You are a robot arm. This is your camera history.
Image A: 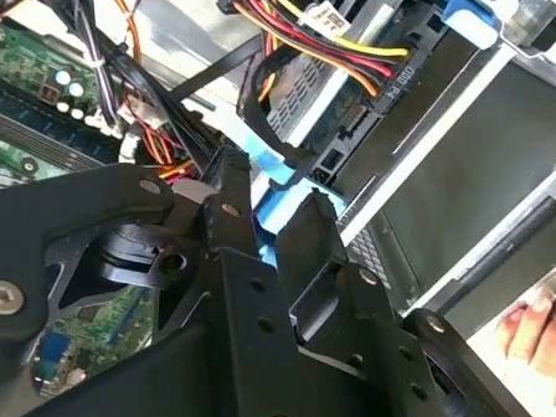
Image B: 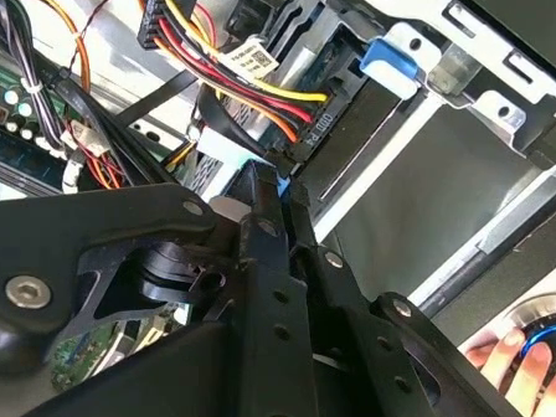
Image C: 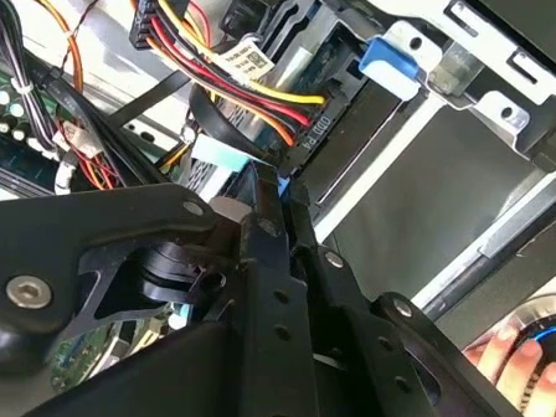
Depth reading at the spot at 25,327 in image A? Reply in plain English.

Looks like 6.2 cm.

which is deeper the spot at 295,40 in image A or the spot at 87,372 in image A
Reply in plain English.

The spot at 87,372 in image A is the more distant one.

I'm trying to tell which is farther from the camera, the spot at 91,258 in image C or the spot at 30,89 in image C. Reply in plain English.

Looks like the spot at 30,89 in image C.

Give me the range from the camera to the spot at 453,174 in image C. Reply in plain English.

Roughly 21.5 cm from the viewpoint.

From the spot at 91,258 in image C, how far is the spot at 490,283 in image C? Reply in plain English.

Just about 12.8 cm.

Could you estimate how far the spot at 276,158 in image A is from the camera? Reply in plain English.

Roughly 15.5 cm from the viewpoint.

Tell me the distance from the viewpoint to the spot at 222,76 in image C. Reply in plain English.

15.0 cm, roughly.

